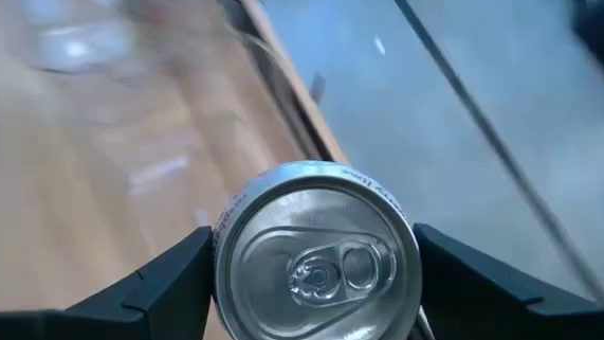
finger-to-silver can near (316, 261) gap: 20mm.
